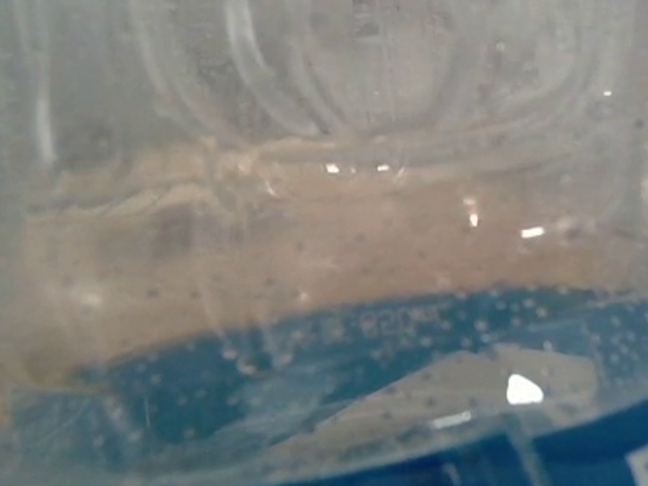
(1) I need the actual distance from the surface at (190, 47) to the surface at (526, 115), not the on-screen one.
Solution: 17.2 cm
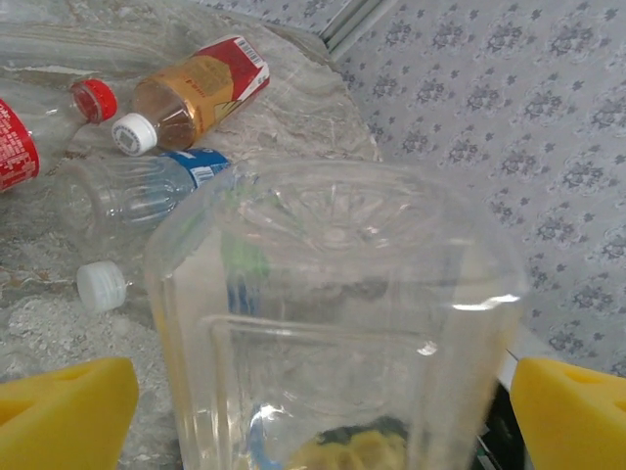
(2) I need the actual distance from the surface at (51, 442) to the surface at (586, 276), not the on-screen one.
Solution: 65.8 cm
